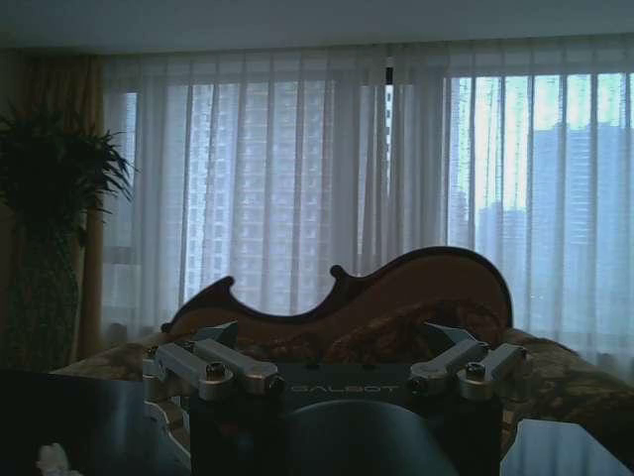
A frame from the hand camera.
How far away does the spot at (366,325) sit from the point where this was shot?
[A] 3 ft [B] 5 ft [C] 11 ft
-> [B]
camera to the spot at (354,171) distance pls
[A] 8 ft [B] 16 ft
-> [A]
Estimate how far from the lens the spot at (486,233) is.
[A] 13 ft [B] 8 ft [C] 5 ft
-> [B]
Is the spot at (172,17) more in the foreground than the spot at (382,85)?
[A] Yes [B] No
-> [A]
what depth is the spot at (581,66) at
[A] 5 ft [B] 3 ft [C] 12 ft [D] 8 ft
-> [D]
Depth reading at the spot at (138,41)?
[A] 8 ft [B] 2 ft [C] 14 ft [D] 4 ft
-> [A]
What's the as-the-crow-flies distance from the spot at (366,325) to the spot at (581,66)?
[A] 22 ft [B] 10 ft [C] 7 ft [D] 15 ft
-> [C]
